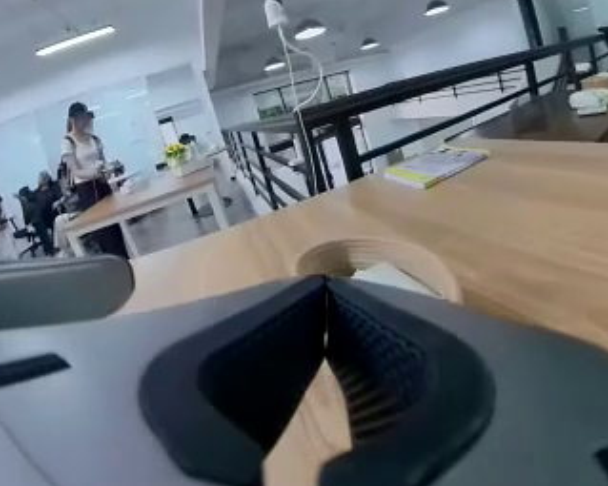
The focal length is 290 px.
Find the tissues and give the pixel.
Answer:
(384, 279)

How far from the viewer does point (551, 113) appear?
84.0cm

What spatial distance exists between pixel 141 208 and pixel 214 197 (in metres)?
0.425

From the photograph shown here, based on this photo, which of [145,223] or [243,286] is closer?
[243,286]

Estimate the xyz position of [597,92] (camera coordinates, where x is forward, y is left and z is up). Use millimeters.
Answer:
(676, -1135, 471)

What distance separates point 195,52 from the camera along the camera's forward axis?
4.217 meters

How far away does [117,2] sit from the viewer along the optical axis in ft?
8.647

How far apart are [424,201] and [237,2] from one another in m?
5.372

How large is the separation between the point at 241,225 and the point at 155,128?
4625 mm

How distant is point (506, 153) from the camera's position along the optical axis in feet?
2.179

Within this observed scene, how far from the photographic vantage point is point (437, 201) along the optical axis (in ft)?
1.922

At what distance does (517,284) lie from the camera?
0.318m

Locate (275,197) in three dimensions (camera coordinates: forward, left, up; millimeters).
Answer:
(2199, 221, 340)

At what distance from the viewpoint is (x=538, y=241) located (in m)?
0.359

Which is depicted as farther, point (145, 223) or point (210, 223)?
point (145, 223)

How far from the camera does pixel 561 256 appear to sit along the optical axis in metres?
0.314

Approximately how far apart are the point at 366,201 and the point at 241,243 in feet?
1.068

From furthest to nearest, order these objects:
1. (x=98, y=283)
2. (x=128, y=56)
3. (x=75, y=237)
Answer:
1. (x=128, y=56)
2. (x=75, y=237)
3. (x=98, y=283)
